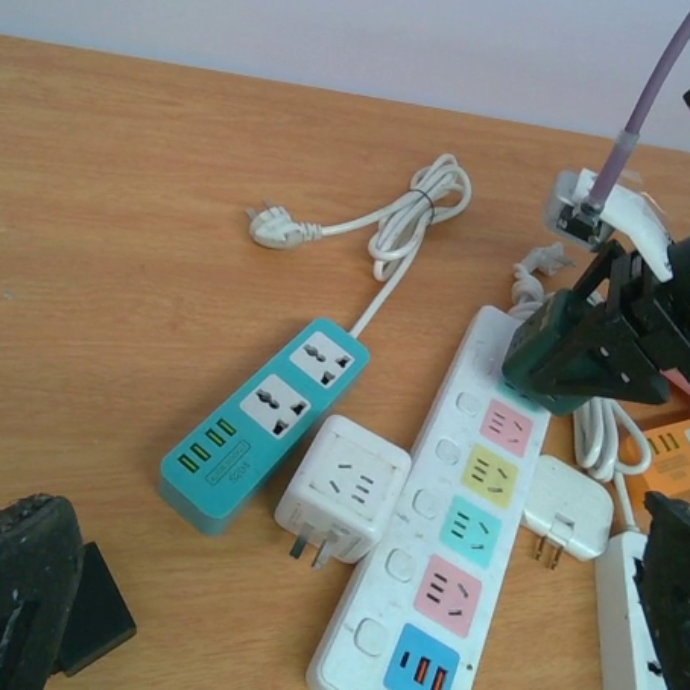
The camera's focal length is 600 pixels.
After swapping the white adapter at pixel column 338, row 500 with the teal power strip at pixel column 216, row 468, is the teal power strip at pixel column 216, row 468 on the right or left side of the white adapter, as seen by the camera? -> right
From the camera's view, to sweep the teal power strip at pixel column 216, row 468 away from the gripper, do you sweep to the left? -> yes
If a horizontal line swept up the image from its bottom edge, which would it touch first, the white power strip at pixel column 412, row 617 or the white adapter? -> the white power strip
